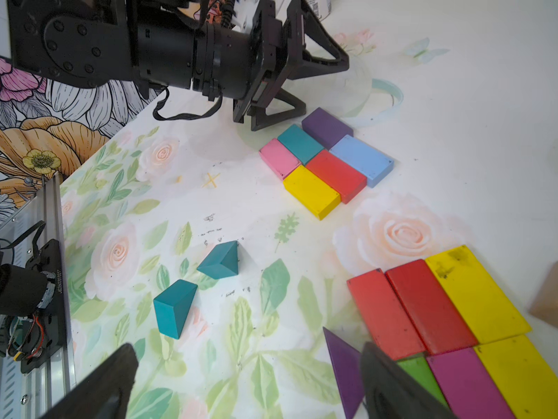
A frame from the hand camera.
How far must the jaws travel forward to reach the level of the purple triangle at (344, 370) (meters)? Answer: 0.041 m
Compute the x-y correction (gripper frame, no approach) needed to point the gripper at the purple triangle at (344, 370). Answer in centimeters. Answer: right 6.8 cm; down 7.5 cm
